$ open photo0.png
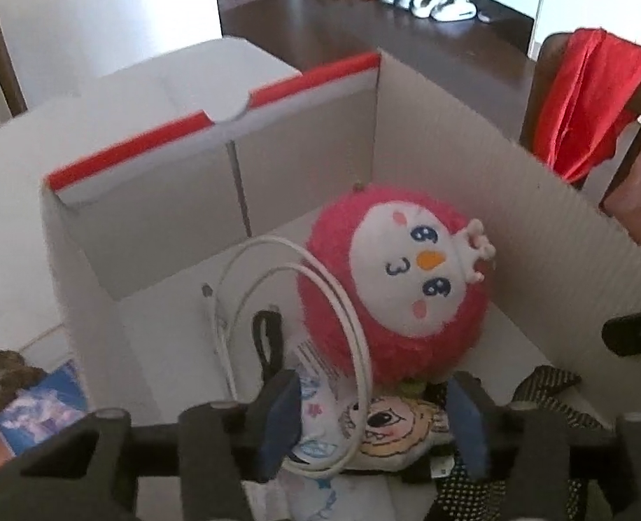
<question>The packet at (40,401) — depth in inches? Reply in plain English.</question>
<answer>Seen from the camera, the packet at (40,401) lies at a depth of 8.5 inches.</answer>
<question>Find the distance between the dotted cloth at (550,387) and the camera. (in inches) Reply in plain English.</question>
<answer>Along the camera's viewing axis, the dotted cloth at (550,387) is 8.8 inches out.</answer>
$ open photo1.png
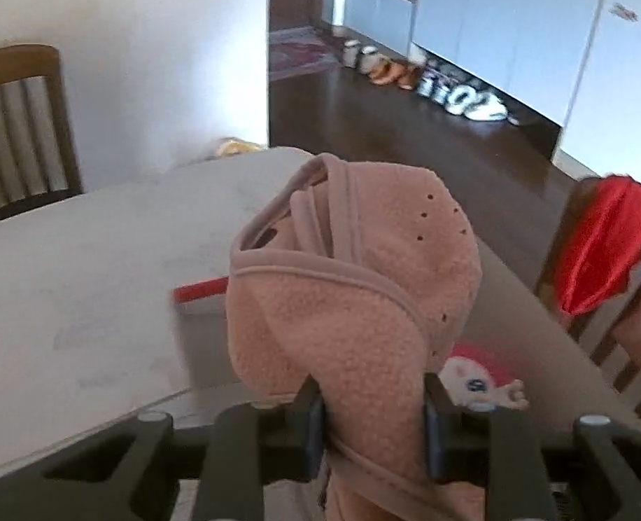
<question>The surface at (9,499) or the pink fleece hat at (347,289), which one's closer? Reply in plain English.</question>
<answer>The nearer to the camera, of the pink fleece hat at (347,289) and the surface at (9,499), is the surface at (9,499).</answer>
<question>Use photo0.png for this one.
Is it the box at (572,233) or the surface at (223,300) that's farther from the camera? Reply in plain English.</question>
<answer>Of the box at (572,233) and the surface at (223,300), the more distant from the viewpoint is the surface at (223,300).</answer>
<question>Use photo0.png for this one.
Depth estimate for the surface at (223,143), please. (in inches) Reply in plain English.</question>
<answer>The surface at (223,143) is at a depth of 9.8 inches.</answer>
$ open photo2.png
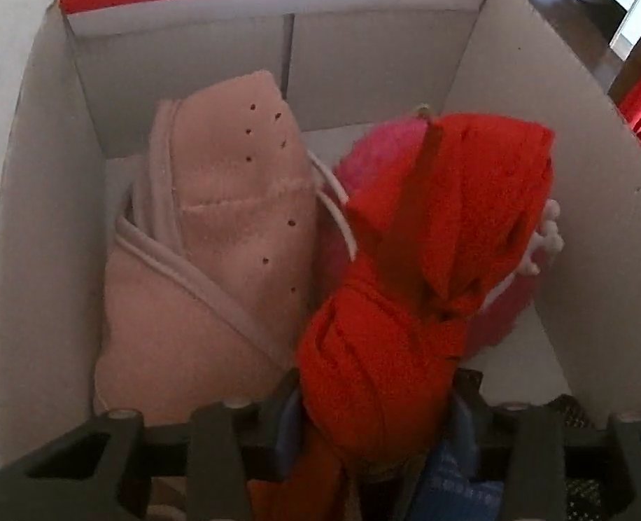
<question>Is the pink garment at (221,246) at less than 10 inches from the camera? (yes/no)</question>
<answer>Yes.</answer>
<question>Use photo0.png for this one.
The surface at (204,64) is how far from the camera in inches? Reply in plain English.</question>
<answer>The surface at (204,64) has a depth from the camera of 17.5 inches.</answer>
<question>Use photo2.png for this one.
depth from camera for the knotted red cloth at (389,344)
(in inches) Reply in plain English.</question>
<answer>In camera coordinates, the knotted red cloth at (389,344) has a depth of 4.6 inches.</answer>
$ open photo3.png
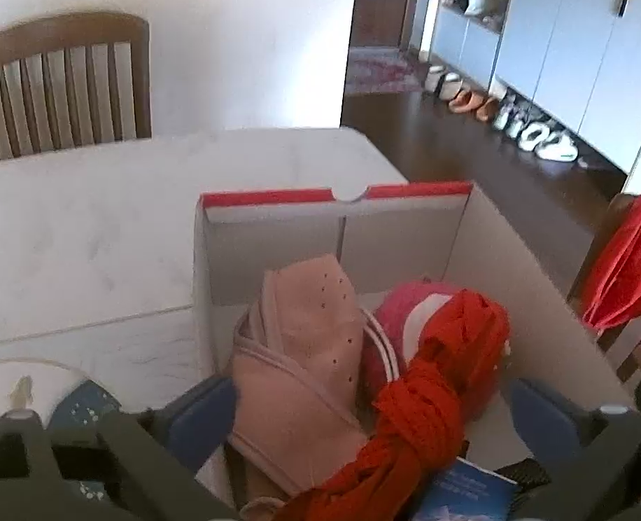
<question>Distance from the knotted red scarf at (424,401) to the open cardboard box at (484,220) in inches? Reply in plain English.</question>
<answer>The estimated distance from the knotted red scarf at (424,401) to the open cardboard box at (484,220) is 6.2 inches.</answer>
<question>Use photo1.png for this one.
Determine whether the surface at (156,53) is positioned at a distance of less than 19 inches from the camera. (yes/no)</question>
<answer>No.</answer>
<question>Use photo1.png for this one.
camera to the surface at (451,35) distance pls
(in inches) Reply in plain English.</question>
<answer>From where the picture was taken, the surface at (451,35) is about 78.3 inches away.</answer>
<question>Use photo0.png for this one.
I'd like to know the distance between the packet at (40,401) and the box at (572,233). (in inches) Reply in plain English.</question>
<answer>The estimated distance from the box at (572,233) to the packet at (40,401) is 9.8 inches.</answer>
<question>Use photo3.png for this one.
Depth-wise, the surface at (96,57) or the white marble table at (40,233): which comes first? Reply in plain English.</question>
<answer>Between the white marble table at (40,233) and the surface at (96,57), the nearer to the camera turns out to be the white marble table at (40,233).</answer>
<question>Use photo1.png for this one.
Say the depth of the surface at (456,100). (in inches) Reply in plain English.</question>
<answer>The photo places the surface at (456,100) at a depth of 80.0 inches.</answer>
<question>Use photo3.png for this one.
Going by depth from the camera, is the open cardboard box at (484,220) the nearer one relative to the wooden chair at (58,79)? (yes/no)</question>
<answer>Yes.</answer>
